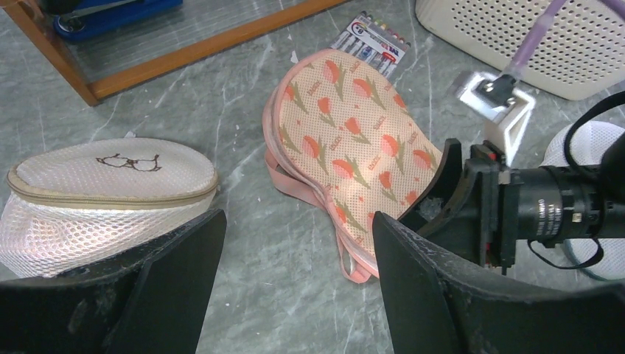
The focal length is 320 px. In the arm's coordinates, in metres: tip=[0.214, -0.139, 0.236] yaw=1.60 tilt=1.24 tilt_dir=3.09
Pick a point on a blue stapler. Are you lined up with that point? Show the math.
Blue stapler: at (85, 18)
Spot straight below the gripper: (264, 260)
Error right in the picture: about -0.232 m
Error up in the picture: about 0.273 m
Picture right, in the arm's axes = (cos(yaw), sin(yaw)) = (cos(1.60), sin(1.60)) = (-0.029, 1.000)
Picture up, in the arm's axes = (-sin(yaw), cos(yaw)) = (-1.000, -0.029)
Move = error right * picture right + error up * picture up = -0.232 * (-0.029, 1.000) + 0.273 * (-1.000, -0.029) = (-0.266, -0.240) m
Goal = tip + move = (0.214, -0.139) + (-0.266, -0.240) = (-0.052, -0.379) m
Distance to move = sqrt((-0.266)^2 + (-0.240)^2) = 0.358 m
Lined up (within 0.02 m)? 0.358 >= 0.02, so no
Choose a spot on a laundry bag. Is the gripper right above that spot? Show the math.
Laundry bag: at (354, 154)
Spot straight below the gripper: (264, 260)
Error right in the picture: about 0.100 m
Error up in the picture: about 0.125 m
Picture right, in the arm's axes = (cos(yaw), sin(yaw)) = (cos(1.60), sin(1.60)) = (-0.029, 1.000)
Picture up, in the arm's axes = (-sin(yaw), cos(yaw)) = (-1.000, -0.029)
Move = error right * picture right + error up * picture up = 0.100 * (-0.029, 1.000) + 0.125 * (-1.000, -0.029) = (-0.128, 0.096) m
Goal = tip + move = (0.214, -0.139) + (-0.128, 0.096) = (0.086, -0.043) m
Distance to move = sqrt((-0.128)^2 + 0.096^2) = 0.160 m
Lined up (within 0.02 m)? 0.160 >= 0.02, so no
